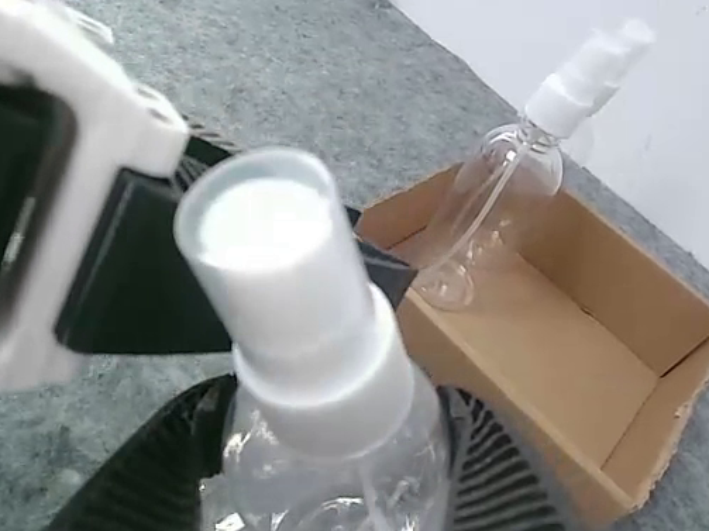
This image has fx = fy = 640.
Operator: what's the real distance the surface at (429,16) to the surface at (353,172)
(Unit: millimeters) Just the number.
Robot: 227
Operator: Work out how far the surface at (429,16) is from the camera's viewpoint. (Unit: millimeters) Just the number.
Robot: 533
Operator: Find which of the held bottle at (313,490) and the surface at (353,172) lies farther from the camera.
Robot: surface at (353,172)
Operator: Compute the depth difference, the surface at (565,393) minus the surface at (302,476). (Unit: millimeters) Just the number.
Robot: 208
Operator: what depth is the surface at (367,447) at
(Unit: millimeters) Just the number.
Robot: 101
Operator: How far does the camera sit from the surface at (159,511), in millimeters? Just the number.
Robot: 90
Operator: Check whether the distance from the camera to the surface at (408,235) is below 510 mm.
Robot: yes
